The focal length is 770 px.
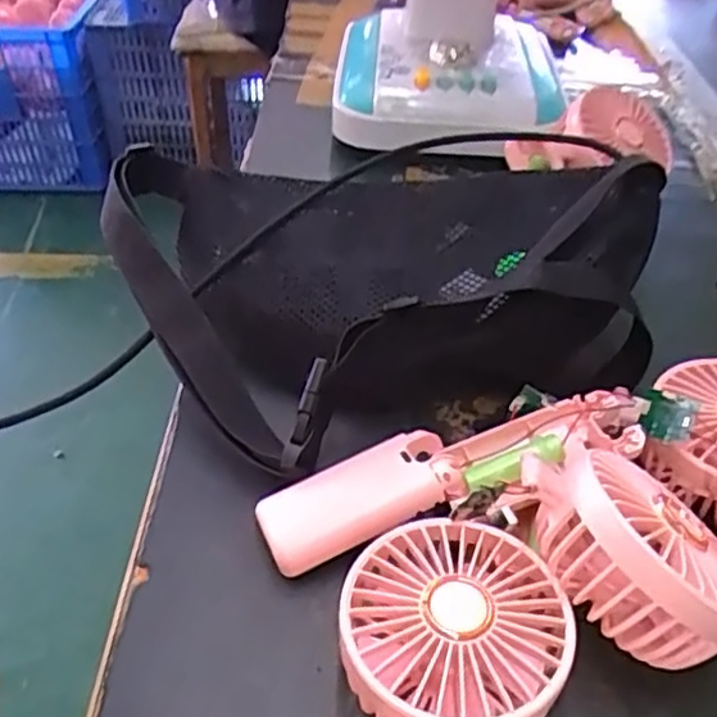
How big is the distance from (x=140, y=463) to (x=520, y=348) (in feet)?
3.377

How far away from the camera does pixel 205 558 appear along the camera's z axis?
1.159 feet

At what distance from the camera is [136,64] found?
1.882m

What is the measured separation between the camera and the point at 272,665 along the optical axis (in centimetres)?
31.7

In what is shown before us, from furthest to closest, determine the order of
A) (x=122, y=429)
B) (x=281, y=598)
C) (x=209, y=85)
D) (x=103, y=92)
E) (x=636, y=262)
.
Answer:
(x=103, y=92)
(x=209, y=85)
(x=122, y=429)
(x=636, y=262)
(x=281, y=598)

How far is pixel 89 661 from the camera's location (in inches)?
49.04

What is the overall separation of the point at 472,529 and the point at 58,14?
7.078 ft

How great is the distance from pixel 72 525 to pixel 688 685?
1187 millimetres

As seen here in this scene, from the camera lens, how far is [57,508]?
131.6cm

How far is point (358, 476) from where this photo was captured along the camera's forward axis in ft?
1.183

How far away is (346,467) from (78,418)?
109.3 centimetres

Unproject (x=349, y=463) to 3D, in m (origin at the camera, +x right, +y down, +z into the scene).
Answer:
(-0.004, 0.051, 0.367)

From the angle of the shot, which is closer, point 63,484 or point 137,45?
point 63,484

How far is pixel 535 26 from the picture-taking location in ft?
2.709

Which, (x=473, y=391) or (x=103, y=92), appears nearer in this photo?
(x=473, y=391)

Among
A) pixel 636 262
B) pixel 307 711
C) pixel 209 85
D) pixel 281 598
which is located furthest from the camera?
pixel 209 85

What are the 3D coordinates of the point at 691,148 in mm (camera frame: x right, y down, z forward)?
(265, -167, 616)

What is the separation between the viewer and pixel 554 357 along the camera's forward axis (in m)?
0.406

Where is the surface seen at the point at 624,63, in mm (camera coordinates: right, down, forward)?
(252, -280, 738)

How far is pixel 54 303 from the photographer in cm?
185.5

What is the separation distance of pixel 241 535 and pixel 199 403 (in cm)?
7.7

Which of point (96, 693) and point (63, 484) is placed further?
point (63, 484)

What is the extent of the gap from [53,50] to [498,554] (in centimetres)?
195.7
